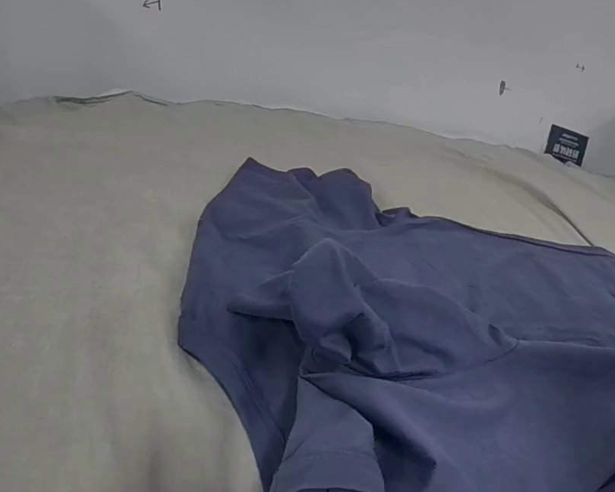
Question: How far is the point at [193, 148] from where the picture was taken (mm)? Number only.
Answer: 626

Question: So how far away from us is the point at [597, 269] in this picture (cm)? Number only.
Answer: 47.9

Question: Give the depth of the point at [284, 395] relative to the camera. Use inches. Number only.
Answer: 9.2

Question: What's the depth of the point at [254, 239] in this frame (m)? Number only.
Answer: 0.370

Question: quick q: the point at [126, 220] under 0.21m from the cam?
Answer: No.

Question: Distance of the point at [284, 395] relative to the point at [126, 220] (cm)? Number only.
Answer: 25.8

